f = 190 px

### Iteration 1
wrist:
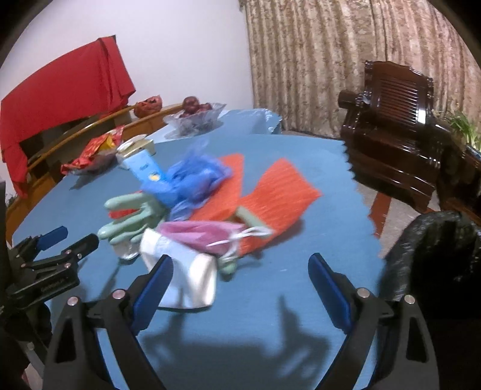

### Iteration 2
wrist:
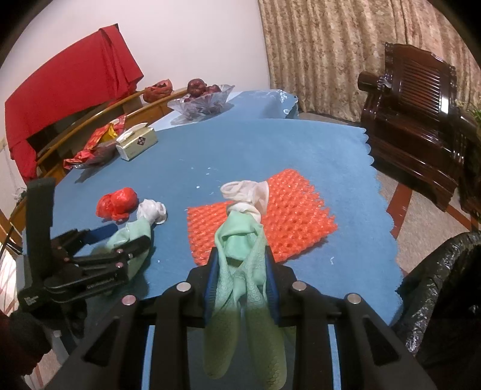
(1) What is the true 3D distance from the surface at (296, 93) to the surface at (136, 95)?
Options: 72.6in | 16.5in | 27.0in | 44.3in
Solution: 72.6in
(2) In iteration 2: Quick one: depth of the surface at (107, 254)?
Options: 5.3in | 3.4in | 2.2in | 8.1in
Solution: 5.3in
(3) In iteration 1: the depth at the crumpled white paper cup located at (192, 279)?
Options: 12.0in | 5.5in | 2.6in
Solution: 5.5in
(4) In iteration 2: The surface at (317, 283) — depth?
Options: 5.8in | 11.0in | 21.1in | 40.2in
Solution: 5.8in
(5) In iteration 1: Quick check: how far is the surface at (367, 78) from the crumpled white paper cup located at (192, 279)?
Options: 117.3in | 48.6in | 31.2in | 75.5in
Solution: 75.5in
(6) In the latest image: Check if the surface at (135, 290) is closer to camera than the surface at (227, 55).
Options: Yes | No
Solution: Yes
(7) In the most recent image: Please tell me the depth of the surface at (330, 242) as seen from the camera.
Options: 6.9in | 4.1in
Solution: 6.9in
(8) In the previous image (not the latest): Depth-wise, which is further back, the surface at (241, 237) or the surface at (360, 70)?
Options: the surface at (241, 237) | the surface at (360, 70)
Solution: the surface at (360, 70)
